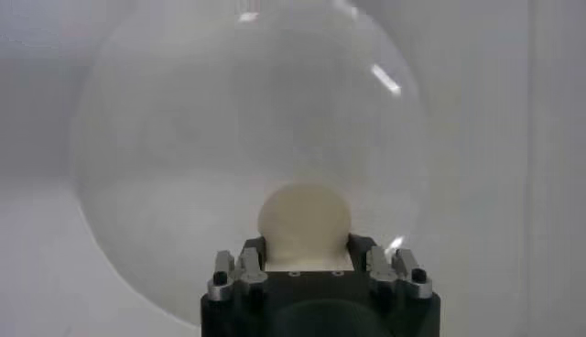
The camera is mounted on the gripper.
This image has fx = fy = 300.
- camera-to-plate at x=184, y=137 distance: 10 inches
- pixel x=132, y=86 z distance from camera: 10 inches
- viewer distance to pixel x=171, y=232: 10 inches
- measured distance pixel x=430, y=26 to the plate at x=184, y=137: 11 inches
- pixel x=158, y=104 distance from viewpoint: 10 inches
